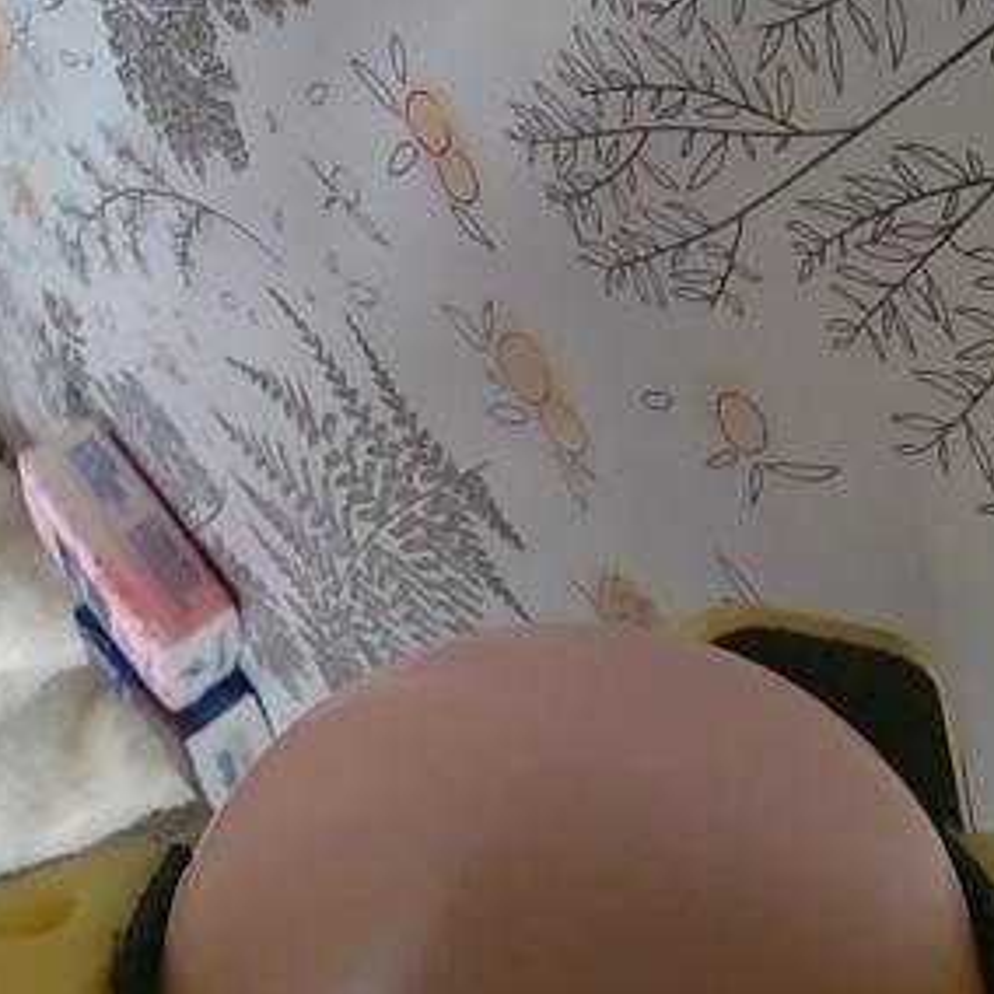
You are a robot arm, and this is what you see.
| the pink box z-depth (cm) | 37.8 |
| width (the pink box) (cm) | 3.5 |
| est. length of the pink box (cm) | 8.6 |
